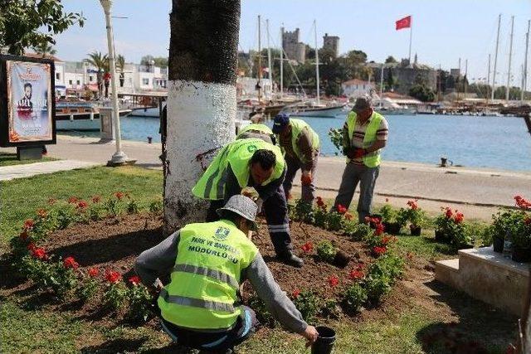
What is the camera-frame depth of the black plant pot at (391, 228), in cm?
854.7
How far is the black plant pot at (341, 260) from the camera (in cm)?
605.9
